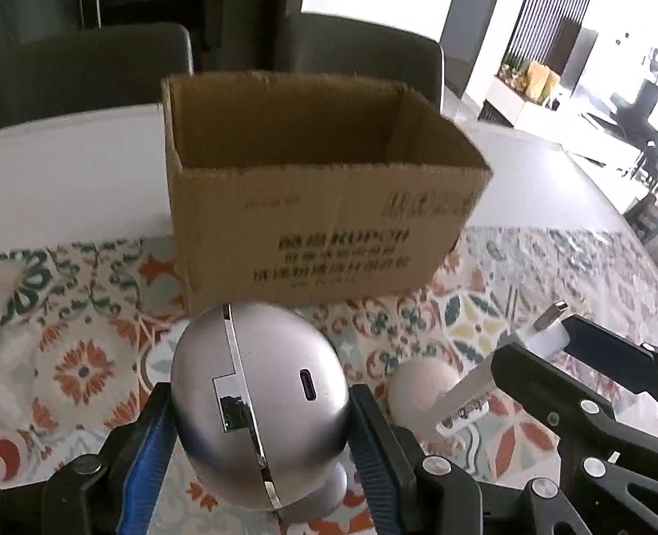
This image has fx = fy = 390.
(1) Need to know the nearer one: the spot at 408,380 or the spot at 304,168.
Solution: spot at 304,168
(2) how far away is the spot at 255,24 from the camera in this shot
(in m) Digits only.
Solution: 1.326
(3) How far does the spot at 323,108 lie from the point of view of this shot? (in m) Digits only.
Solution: 0.342
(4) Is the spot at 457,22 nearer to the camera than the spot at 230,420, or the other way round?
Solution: spot at 230,420
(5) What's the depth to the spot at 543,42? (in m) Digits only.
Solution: 2.192
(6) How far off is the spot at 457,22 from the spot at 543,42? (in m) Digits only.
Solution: 0.992
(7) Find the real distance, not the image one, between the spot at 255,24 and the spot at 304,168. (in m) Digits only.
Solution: 1.480
